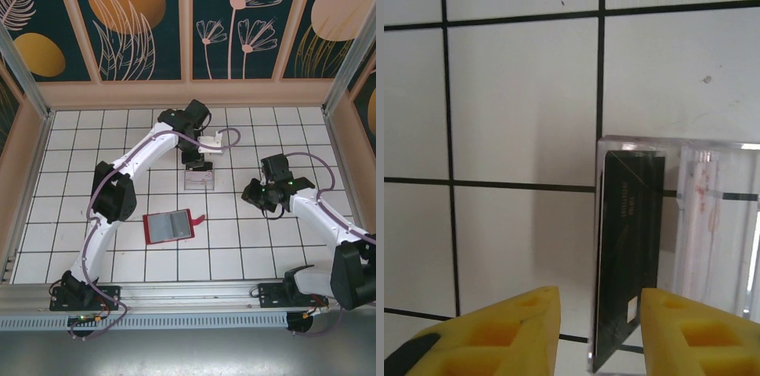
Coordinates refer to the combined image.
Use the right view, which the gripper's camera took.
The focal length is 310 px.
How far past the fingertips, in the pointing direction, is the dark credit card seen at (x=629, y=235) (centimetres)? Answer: approximately 4.3cm
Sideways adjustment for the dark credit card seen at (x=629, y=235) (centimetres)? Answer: right by 1.3cm
